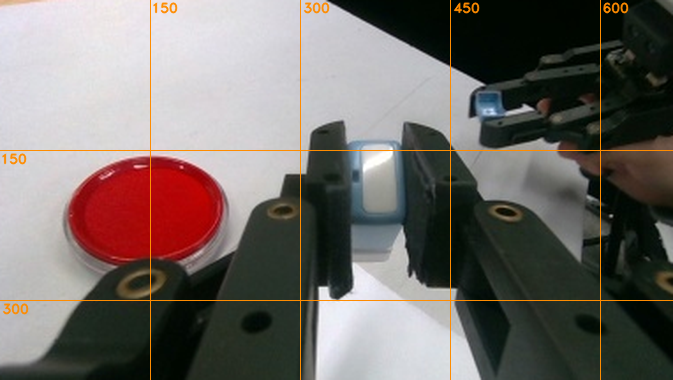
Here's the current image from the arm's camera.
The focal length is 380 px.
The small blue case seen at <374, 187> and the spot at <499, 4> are 25.4 inches apart.
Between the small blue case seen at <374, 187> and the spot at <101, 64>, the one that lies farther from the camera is the spot at <101, 64>.
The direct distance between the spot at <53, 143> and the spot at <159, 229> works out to 3.9 inches.
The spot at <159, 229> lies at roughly 7.9 inches from the camera.
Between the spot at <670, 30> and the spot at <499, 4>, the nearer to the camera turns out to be the spot at <670, 30>.
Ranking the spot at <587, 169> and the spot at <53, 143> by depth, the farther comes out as the spot at <587, 169>.
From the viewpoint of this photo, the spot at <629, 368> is 1.8 inches away.
